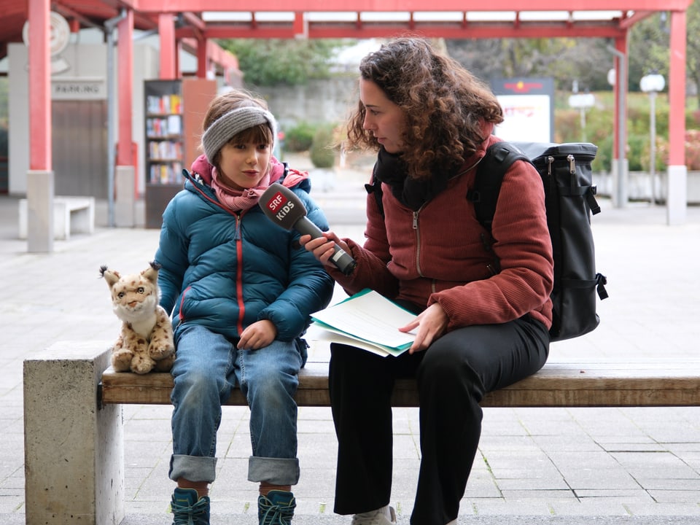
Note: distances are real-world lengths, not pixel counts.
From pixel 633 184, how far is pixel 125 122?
1431cm

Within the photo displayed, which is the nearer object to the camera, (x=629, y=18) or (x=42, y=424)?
(x=42, y=424)

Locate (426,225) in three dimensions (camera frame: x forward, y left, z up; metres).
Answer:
(3.14, -0.23, 0.11)

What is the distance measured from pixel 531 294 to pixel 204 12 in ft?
60.7

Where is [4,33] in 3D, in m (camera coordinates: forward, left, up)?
(26.53, 8.88, 5.89)

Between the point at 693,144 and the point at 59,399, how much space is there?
2413cm

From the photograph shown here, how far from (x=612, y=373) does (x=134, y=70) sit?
2570 cm

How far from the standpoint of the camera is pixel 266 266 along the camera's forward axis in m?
3.43

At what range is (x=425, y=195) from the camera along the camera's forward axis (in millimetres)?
3094

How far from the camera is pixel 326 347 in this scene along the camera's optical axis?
671 cm

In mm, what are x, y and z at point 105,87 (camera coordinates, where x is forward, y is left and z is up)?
(26938, 6385, 4577)

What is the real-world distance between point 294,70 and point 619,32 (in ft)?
98.5

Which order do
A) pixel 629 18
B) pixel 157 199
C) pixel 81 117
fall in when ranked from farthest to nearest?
pixel 81 117
pixel 629 18
pixel 157 199

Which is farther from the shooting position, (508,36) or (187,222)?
(508,36)

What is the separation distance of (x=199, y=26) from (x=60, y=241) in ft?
26.9

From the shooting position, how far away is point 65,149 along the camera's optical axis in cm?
2761

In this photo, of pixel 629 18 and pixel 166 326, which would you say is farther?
pixel 629 18

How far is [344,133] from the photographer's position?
354 cm

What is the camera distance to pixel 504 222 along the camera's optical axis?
301 cm

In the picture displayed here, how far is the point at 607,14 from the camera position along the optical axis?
21.4m

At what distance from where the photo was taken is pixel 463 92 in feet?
10.3

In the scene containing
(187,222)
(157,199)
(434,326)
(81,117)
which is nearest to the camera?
(434,326)

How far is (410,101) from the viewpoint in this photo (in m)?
3.06
